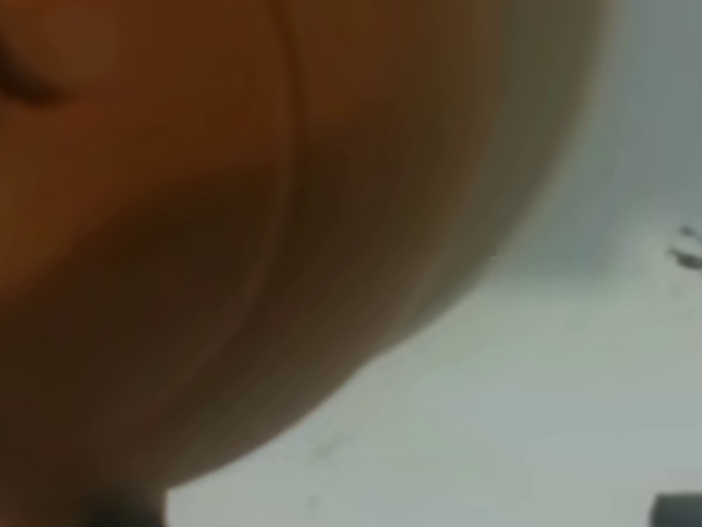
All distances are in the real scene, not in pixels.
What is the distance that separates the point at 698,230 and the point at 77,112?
0.264 ft

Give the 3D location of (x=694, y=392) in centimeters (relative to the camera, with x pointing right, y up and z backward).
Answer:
(4.3, -1.6, -16.8)

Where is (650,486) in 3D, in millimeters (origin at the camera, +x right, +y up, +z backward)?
(39, -29, -174)

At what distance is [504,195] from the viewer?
157 millimetres

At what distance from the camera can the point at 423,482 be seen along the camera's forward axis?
0.177 meters

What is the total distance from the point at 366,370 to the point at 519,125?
0.039 metres

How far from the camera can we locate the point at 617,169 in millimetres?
157

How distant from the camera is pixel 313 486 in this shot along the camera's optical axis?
0.179 m

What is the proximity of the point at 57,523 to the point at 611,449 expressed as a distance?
7.8cm

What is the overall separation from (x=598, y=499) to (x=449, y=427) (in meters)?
0.022

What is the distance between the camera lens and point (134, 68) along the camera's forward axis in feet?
0.370

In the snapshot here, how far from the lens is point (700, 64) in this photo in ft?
0.496

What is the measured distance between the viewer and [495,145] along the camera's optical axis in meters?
0.152

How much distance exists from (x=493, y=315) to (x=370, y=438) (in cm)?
2.4

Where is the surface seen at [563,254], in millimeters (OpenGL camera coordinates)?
(26, 1, -162)

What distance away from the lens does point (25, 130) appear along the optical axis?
110 mm

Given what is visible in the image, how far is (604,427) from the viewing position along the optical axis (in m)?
0.171
